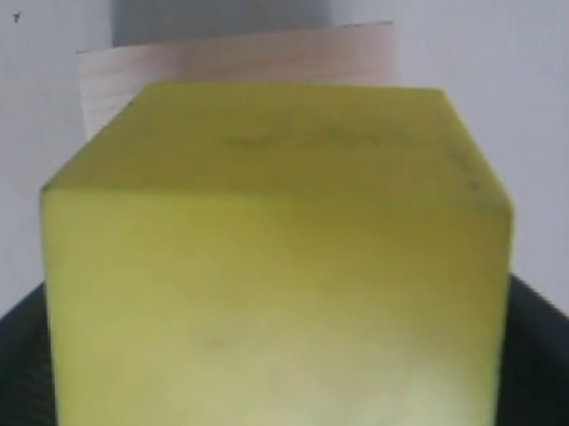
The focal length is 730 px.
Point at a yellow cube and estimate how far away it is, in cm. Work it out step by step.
Pixel: (269, 241)
Edge pixels: (48, 293), (507, 293)
Span in the image = 507 - 48 = 459 px
Real span ≈ 5.1 cm
Distance from the camera = focal length × real span / span in the image = 730 × 5.1 / 459 = 8.1 cm
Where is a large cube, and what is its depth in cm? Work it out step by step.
Pixel: (277, 299)
Edge pixels: (48, 294), (505, 294)
Span in the image = 505 - 48 = 457 px
Real span ≈ 5.1 cm
Distance from the camera = focal length × real span / span in the image = 730 × 5.1 / 457 = 8.1 cm
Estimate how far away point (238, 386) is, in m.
0.083
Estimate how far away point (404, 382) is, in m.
0.083
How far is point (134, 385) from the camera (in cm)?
8.5
